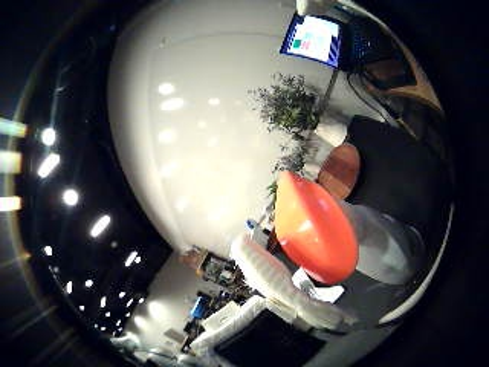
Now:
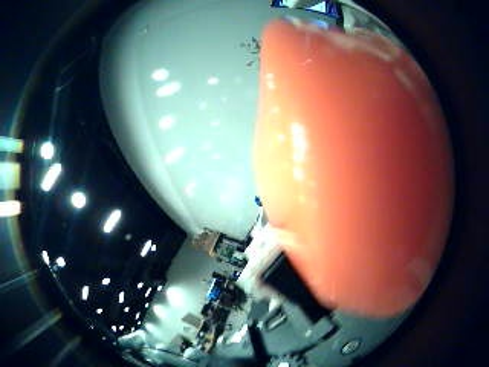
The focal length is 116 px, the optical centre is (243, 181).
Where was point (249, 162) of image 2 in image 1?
[243, 187]
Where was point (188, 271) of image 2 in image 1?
[172, 287]
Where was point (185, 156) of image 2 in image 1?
[183, 175]
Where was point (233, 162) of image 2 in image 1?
[227, 186]
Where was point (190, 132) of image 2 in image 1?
[190, 154]
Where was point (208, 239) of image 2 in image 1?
[196, 257]
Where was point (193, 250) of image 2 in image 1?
[179, 266]
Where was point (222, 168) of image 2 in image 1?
[217, 190]
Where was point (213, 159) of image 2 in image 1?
[209, 181]
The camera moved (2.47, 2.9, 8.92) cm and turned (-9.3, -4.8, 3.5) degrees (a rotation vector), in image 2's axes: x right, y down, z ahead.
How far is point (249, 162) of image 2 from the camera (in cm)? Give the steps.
Same point in image 1: (243, 187)
Lens distortion: small
With the camera's turn undone = (243, 187) rotated by (9.3, 4.8, -3.5) degrees = (253, 168)
Disparity in y = 168 − 162 = 6 px, too small to triangulate
Depth ≈ 77.8 cm
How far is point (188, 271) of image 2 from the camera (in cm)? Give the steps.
Same point in image 1: (172, 287)
Lens distortion: too large to triangulate
Depth ≈ 432.1 cm
